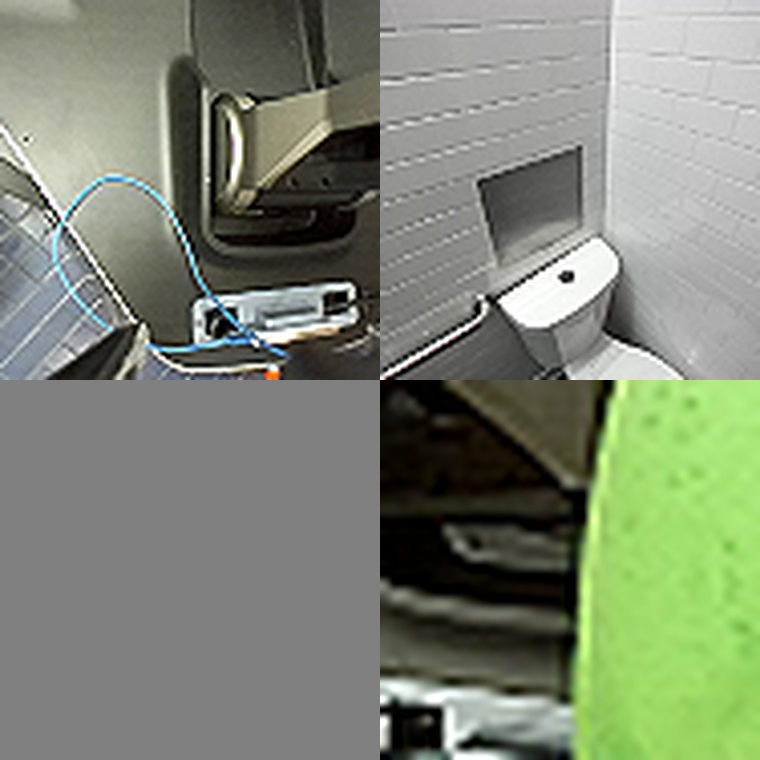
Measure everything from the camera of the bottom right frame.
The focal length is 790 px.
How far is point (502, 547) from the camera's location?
489mm

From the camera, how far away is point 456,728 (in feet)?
1.563

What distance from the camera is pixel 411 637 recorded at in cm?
48.6

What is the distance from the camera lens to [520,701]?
45.2cm
